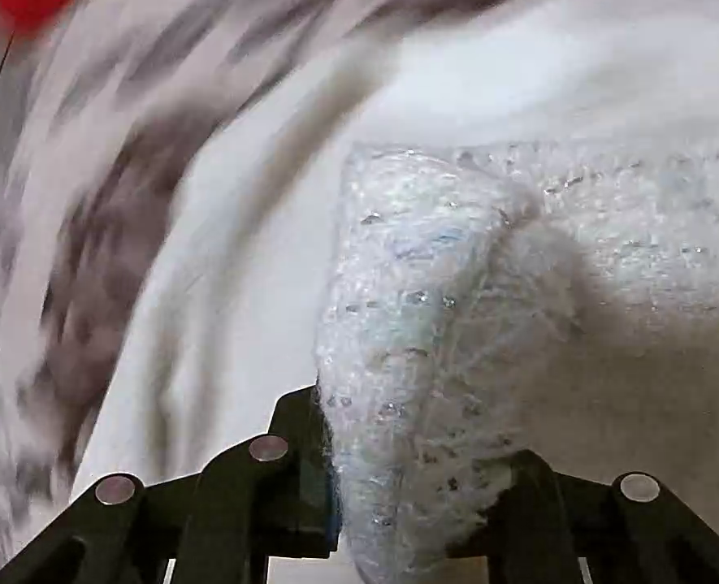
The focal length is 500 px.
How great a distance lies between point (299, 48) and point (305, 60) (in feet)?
0.044

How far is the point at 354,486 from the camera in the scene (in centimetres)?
7.6

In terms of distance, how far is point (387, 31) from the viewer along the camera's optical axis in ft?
0.788

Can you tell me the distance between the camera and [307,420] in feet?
0.308

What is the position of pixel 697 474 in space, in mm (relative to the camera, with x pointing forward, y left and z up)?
(131, -110, -65)

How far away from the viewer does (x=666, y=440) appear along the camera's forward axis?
0.139 metres

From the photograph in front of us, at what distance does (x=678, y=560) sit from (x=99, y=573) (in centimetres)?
8.3

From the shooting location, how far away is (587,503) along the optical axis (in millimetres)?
72

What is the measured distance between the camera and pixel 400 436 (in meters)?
0.073

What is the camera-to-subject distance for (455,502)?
73 millimetres

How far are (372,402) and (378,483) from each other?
0.044ft

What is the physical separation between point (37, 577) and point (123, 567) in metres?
0.015

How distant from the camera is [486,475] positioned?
0.075m

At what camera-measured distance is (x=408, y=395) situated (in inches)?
2.89

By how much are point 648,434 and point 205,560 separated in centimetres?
14.4

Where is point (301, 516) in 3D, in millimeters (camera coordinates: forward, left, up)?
(74, 9, -36)

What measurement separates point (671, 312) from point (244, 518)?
0.472 ft

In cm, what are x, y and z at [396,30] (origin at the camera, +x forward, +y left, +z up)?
(23.7, -1.9, 13.7)
